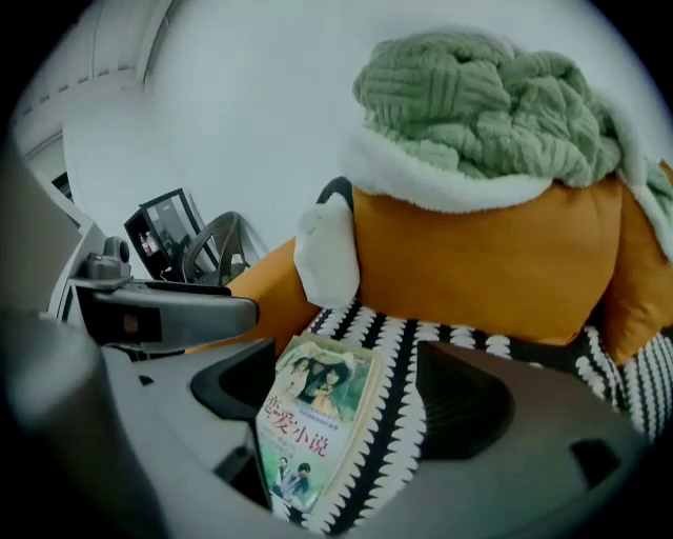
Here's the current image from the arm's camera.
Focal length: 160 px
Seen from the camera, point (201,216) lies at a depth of 1081 millimeters.
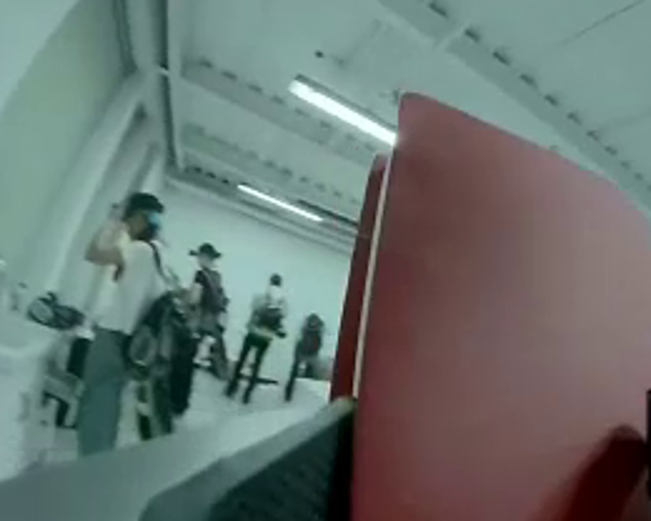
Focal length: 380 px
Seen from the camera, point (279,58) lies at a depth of 2816 millimeters.
